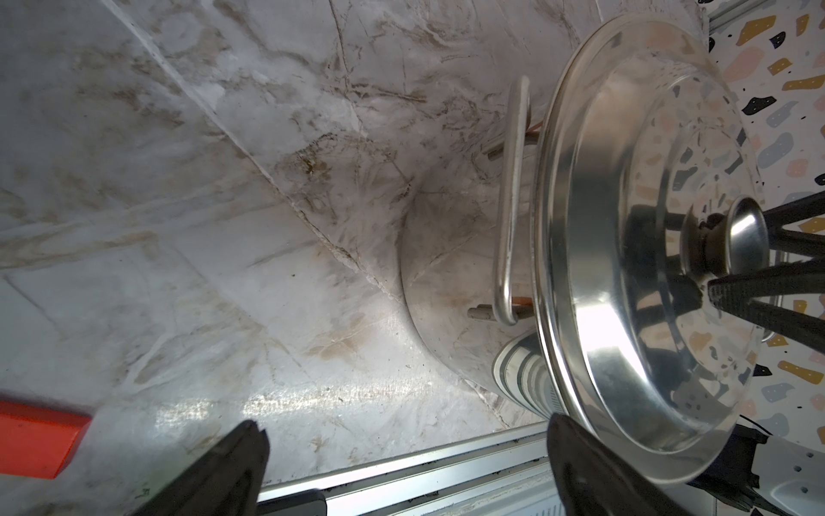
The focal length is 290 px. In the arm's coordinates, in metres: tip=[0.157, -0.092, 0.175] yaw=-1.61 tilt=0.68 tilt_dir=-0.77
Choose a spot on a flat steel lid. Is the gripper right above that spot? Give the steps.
Flat steel lid: pixel (624, 313)
Going straight down, the gripper lands at: (313, 337)
Offset right in the picture ~ 0.106 m
Offset up in the picture ~ 0.030 m
Picture right, in the arm's axes = (cos(yaw), sin(yaw)) = (cos(-1.61), sin(-1.61)) = (-0.039, -0.999)
Picture up, in the arm's axes = (-sin(yaw), cos(yaw)) = (0.999, -0.039)
Move = offset right * picture right + offset up * picture up = 0.106 * (-0.039, -0.999) + 0.030 * (0.999, -0.039) = (0.026, -0.107) m
New position = tip + move = (0.157, -0.092) + (0.026, -0.107) = (0.183, -0.199) m
Length of the move = sqrt(0.026**2 + (-0.107)**2) = 0.110 m
Lined up (within 0.02 m)? 0.110 >= 0.02, so no
